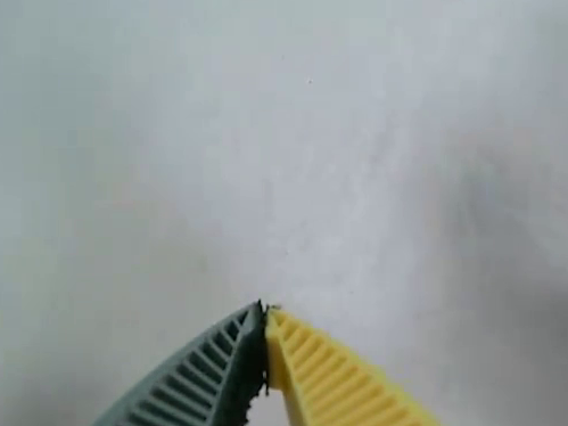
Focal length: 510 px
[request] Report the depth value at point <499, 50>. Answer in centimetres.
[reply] 24
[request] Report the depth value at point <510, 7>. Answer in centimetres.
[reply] 25
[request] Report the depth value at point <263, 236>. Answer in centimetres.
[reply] 21
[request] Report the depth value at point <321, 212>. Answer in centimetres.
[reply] 21
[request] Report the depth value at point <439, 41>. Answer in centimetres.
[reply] 24
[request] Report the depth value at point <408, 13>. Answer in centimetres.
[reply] 25
